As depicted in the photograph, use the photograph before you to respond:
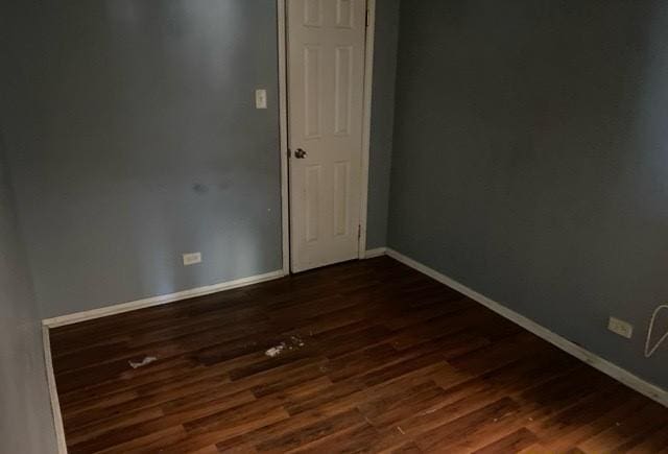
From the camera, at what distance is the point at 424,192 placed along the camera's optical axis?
3811mm

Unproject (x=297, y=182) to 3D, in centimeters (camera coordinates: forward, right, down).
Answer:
(369, -26, -33)

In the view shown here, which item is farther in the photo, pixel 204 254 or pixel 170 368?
pixel 204 254

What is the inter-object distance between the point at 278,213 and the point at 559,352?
2031 millimetres

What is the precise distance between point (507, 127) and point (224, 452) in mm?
2351

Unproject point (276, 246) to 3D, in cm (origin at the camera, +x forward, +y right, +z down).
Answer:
(375, -43, 15)

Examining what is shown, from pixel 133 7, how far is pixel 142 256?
1481 mm

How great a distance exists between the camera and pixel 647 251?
246 cm

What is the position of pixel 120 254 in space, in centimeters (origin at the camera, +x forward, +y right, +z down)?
(320, -134, 17)

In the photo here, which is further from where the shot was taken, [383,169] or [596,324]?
[383,169]

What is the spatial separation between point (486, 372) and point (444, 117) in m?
1.74

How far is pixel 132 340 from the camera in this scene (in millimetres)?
2979

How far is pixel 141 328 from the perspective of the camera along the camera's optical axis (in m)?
3.11

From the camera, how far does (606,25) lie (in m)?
2.46

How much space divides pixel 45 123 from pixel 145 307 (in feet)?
4.19

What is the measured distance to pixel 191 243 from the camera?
3.41 meters

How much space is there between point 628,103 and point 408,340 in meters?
1.69

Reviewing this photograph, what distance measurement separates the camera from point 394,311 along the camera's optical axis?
3.35 meters

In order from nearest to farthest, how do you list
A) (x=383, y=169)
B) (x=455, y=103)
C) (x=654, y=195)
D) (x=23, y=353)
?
(x=23, y=353) < (x=654, y=195) < (x=455, y=103) < (x=383, y=169)

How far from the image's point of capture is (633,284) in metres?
2.55

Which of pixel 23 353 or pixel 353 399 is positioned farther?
pixel 353 399

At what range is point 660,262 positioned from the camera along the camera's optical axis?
7.93 feet

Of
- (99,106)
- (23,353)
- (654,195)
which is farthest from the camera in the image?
(99,106)
